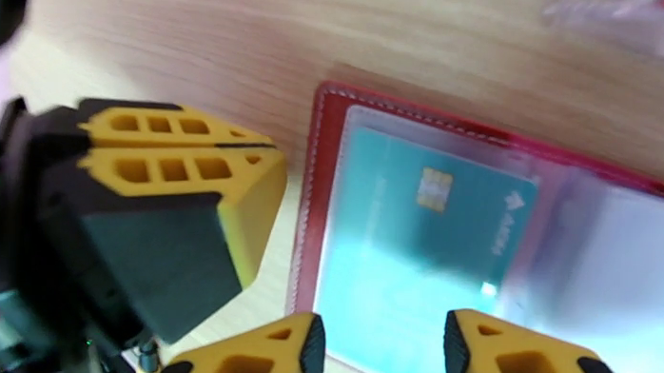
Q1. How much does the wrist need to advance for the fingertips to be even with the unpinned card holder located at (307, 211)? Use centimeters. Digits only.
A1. 5.1

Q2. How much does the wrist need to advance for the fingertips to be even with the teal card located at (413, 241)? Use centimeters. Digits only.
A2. 3.0

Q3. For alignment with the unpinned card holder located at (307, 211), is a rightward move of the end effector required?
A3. no

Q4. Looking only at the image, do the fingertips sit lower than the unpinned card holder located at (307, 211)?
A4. yes

